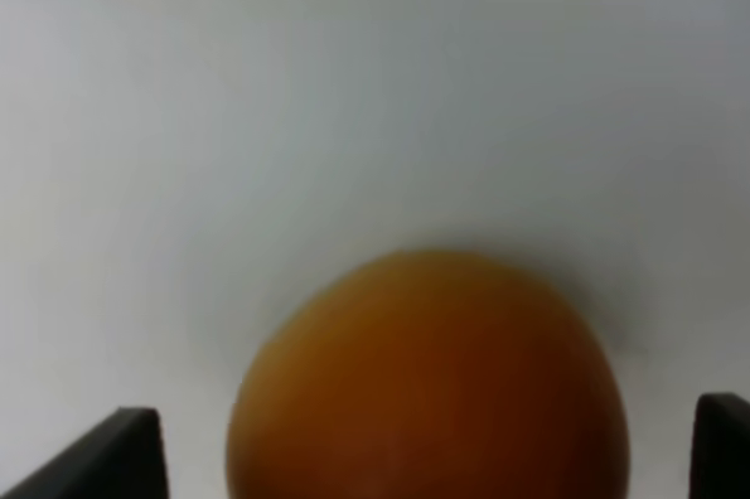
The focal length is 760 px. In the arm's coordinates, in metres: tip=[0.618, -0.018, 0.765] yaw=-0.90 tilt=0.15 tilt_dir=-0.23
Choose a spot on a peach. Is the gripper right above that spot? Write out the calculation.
Peach: pixel (429, 407)
Spot straight below the gripper: (431, 441)
Gap right in the picture ~ -0.002 m
Gap up in the picture ~ 0.013 m
Picture right, in the arm's axes = (cos(yaw), sin(yaw)) = (cos(-0.90), sin(-0.90)) = (0.622, -0.783)
Picture up, in the arm's axes = (-sin(yaw), cos(yaw)) = (0.783, 0.622)
Move = gap right * picture right + gap up * picture up = -0.002 * (0.622, -0.783) + 0.013 * (0.783, 0.622) = (0.009, 0.010) m
Goal = tip + move = (0.618, -0.018) + (0.009, 0.010) = (0.627, -0.008) m
Length of the move = sqrt(0.009**2 + 0.010**2) = 0.013 m
Lined up (within 0.02 m)? 0.013 < 0.02, so yes
